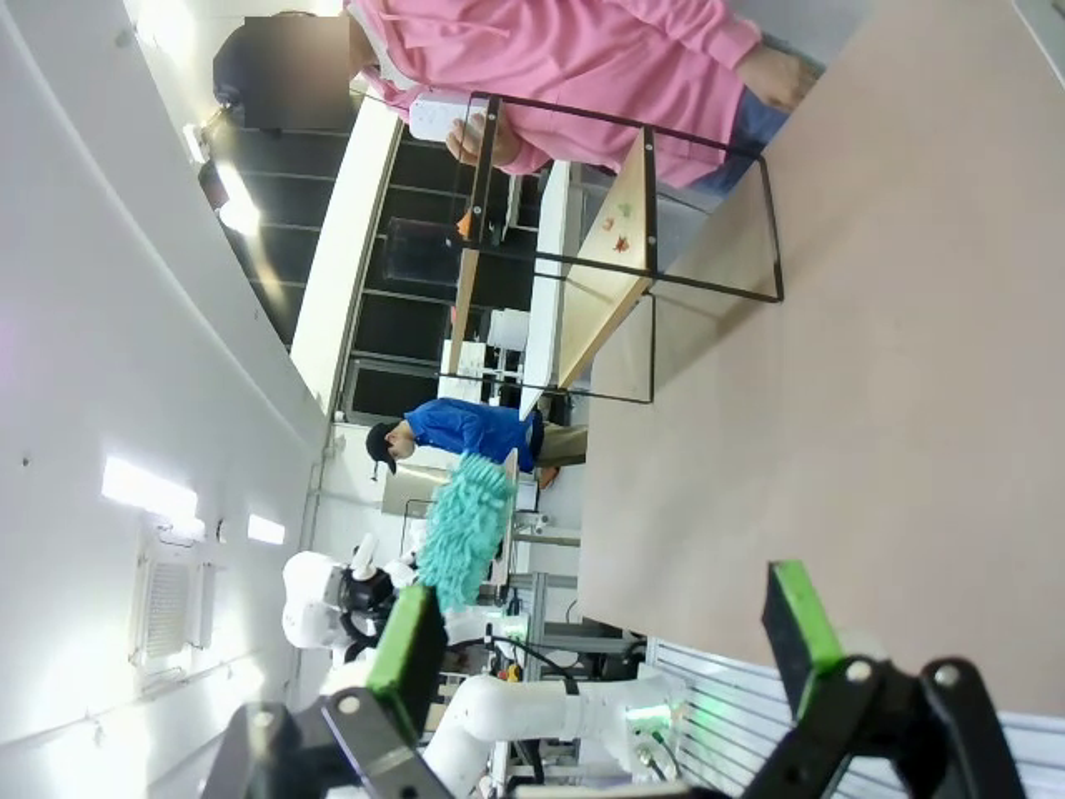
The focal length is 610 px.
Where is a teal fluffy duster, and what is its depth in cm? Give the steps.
Position in the image: (468, 511)
Opposite edges: (429, 522), (498, 545)
Span in the image = √((498 − 429)² + (545 − 522)²) = 73 px
Actual span ≈ 9.4 cm
Depth = focal length × actual span / span in the image = 610 × 9.4 / 73 = 78.5 cm
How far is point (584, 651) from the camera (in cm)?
202.7
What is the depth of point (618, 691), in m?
0.98
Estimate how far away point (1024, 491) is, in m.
0.24
